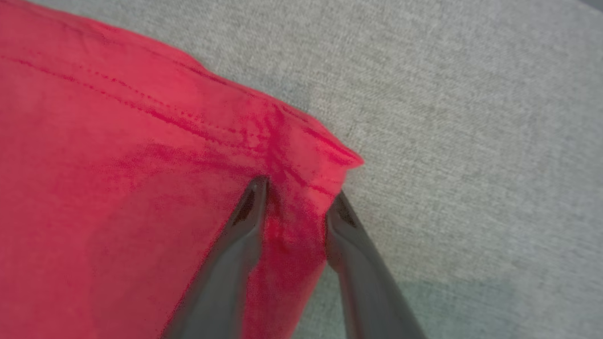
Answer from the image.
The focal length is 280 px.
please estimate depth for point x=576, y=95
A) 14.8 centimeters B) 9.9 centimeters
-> B
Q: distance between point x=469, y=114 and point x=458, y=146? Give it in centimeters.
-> 1.1 centimeters.
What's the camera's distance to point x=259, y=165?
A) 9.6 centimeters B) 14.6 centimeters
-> A
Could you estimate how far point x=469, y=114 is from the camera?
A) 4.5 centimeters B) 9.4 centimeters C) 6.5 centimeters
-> B
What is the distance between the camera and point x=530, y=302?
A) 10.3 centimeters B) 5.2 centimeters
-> A
